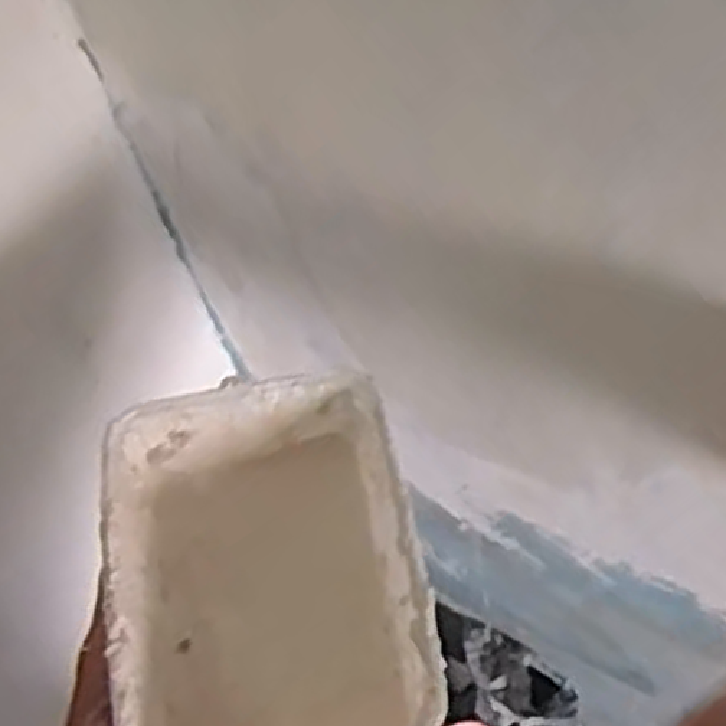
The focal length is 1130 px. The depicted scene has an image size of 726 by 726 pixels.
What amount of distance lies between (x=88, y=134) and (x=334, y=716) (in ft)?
1.125

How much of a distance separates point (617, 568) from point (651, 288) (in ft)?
1.051

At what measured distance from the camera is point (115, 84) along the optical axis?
0.643m

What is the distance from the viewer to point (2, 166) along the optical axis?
580mm

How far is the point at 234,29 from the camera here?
20.56 inches

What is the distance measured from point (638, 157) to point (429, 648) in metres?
0.200

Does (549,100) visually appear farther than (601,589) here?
No

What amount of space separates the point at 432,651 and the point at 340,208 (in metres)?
0.261

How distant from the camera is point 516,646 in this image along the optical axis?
1.030m

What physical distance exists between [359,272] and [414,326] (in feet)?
0.146

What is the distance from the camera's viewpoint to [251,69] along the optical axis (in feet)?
1.775

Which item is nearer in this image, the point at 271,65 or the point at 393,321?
the point at 271,65

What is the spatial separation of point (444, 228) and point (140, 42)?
0.186m

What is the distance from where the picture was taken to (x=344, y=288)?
666 mm

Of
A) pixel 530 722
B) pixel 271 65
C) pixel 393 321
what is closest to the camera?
pixel 271 65

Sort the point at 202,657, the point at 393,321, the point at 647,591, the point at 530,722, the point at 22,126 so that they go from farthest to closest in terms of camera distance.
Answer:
the point at 530,722, the point at 647,591, the point at 393,321, the point at 22,126, the point at 202,657

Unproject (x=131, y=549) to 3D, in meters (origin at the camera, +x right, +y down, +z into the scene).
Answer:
(-0.095, 0.077, 0.469)

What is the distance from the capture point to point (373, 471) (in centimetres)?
50.0

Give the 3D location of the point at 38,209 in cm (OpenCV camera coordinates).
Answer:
(-17.3, -8.2, 61.3)

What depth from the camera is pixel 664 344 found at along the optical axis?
1.682ft

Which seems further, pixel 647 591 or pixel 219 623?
pixel 647 591

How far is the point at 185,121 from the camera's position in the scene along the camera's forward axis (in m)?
0.618

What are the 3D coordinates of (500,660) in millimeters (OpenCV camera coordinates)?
(127, 275, 1032)
